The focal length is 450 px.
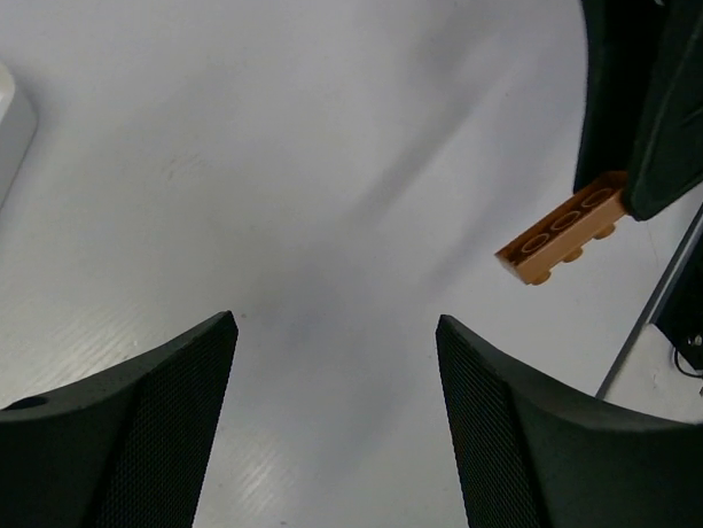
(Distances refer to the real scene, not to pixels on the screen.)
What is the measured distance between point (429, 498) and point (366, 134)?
285 millimetres

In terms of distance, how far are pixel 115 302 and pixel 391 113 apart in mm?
254

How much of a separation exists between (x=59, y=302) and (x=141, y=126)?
0.417ft

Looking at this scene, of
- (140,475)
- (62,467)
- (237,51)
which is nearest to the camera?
(62,467)

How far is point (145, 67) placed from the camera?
314mm

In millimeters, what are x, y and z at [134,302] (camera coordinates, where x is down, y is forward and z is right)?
(25, 286, -139)

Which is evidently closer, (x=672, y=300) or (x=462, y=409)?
(x=462, y=409)

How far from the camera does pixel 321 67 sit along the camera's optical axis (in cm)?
36.1

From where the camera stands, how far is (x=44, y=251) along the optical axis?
27.4 cm

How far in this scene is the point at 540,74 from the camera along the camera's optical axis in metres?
0.442

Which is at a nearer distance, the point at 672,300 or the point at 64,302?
the point at 64,302

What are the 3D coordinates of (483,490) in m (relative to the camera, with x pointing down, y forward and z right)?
(0.051, 0.100, 0.030)

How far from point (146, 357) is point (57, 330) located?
209 millimetres

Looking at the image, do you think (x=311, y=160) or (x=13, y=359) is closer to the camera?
(x=13, y=359)

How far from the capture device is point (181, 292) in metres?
0.297

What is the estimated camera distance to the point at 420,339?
350 mm

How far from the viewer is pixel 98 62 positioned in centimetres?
30.3

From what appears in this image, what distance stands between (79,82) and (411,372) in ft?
1.011

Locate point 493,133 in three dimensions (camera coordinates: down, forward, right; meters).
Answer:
(-0.118, 0.409, 0.130)

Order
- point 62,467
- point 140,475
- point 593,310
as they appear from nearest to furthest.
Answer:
point 62,467 → point 140,475 → point 593,310

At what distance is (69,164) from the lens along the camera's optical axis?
28.7 centimetres

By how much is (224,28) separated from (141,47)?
6.2cm

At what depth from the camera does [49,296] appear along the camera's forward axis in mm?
270
